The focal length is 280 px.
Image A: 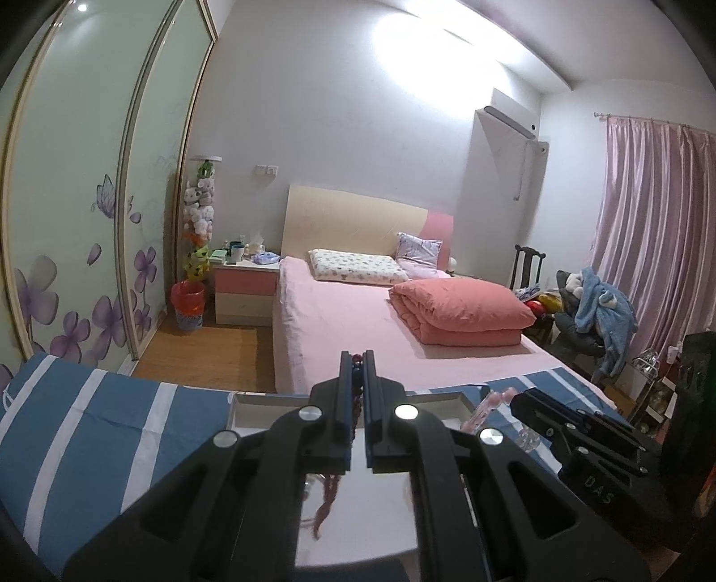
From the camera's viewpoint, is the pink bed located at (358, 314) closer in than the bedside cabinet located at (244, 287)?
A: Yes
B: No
A
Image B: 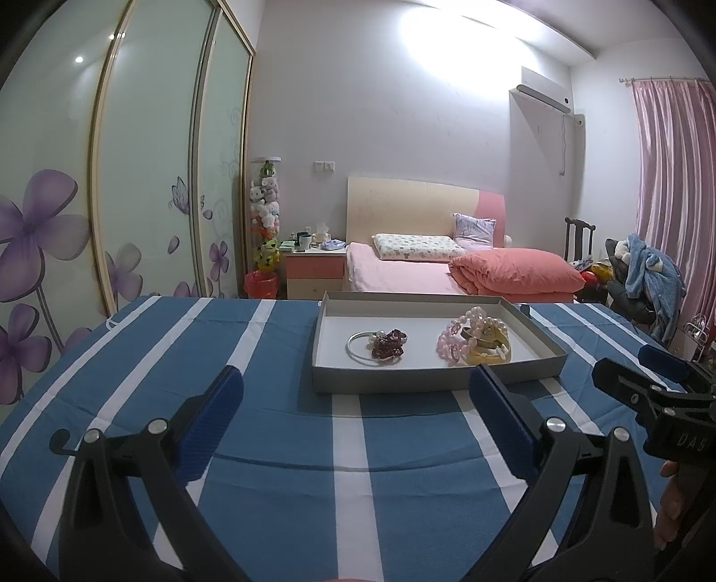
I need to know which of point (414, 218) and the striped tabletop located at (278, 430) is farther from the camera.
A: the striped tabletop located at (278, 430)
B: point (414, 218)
B
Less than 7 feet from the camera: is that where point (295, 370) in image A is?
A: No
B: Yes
B
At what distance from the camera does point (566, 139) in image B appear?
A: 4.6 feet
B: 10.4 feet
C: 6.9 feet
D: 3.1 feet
C
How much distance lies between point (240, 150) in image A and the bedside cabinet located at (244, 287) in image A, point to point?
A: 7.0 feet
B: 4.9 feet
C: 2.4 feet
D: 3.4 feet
D
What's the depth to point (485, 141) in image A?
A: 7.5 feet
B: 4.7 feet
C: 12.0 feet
A
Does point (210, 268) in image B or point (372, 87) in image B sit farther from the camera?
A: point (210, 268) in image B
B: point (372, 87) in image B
B
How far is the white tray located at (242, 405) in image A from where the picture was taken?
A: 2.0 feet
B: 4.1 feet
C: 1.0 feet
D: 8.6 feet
C
